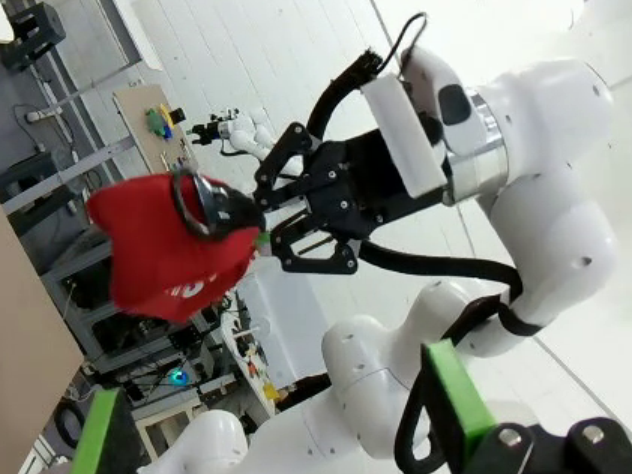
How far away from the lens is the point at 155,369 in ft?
9.23

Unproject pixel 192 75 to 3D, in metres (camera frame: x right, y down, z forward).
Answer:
(-0.935, -1.252, 4.004)

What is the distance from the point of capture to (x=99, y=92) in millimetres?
4075

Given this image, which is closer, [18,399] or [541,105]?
[541,105]

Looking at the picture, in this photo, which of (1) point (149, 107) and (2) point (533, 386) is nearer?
(1) point (149, 107)

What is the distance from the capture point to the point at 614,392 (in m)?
3.04

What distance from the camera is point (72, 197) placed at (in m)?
2.97

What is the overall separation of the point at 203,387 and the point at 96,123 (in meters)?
2.53

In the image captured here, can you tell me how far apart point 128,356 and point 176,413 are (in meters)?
0.40

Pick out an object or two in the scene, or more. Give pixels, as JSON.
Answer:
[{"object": "pouch", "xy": [161, 258]}]

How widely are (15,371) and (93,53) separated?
3.78m

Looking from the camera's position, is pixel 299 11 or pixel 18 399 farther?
pixel 299 11

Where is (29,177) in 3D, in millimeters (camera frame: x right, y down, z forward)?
(-1495, -310, 2563)

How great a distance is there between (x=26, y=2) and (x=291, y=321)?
356.6cm

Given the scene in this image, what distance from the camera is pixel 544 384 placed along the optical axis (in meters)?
3.42

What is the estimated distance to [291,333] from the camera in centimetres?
240.8

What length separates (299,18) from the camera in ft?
12.79

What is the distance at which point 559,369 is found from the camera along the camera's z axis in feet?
11.37
